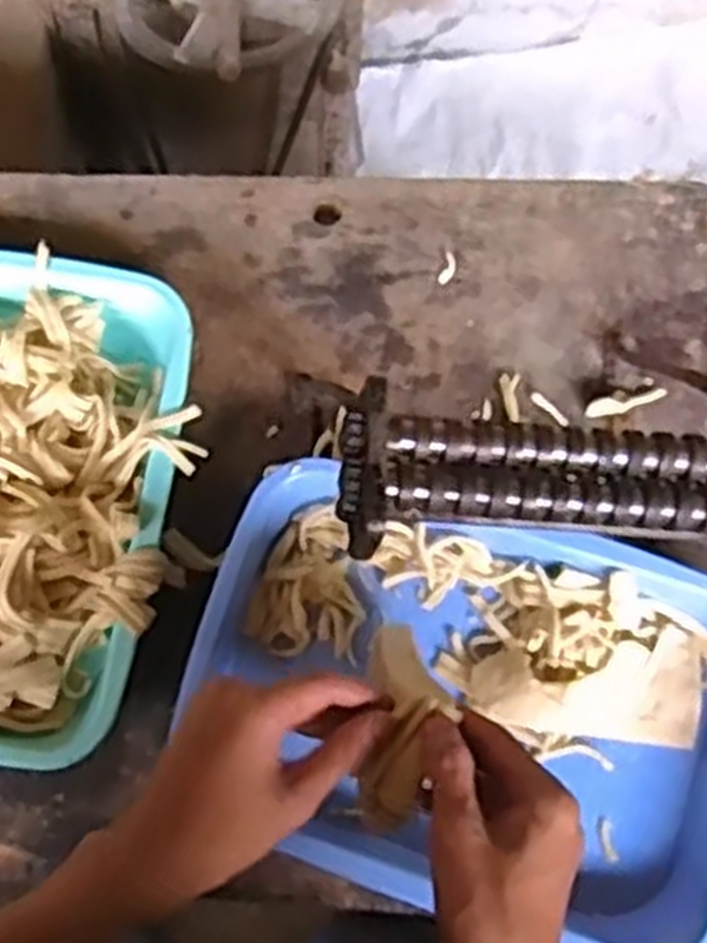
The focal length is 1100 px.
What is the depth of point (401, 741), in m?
0.542
